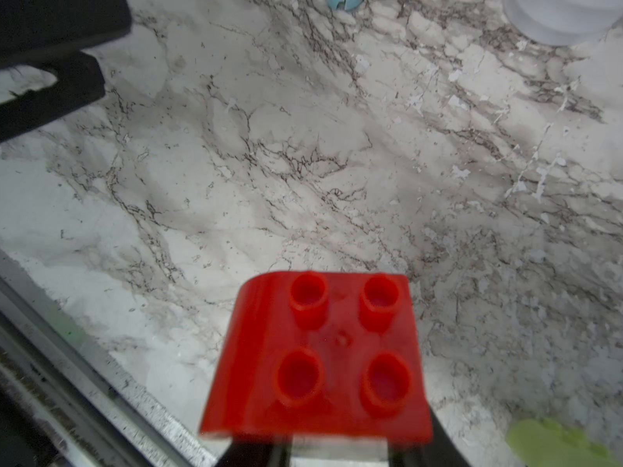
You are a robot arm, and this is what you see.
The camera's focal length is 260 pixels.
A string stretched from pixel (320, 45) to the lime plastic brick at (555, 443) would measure 13 inches.
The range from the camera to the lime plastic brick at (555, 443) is 6 inches.
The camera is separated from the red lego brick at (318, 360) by 2 inches.
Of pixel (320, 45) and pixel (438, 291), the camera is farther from pixel (320, 45).
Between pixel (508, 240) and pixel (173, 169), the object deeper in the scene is pixel (173, 169).
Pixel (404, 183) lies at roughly 8 inches from the camera.
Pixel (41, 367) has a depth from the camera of 9 inches.
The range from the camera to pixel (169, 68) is 10 inches.
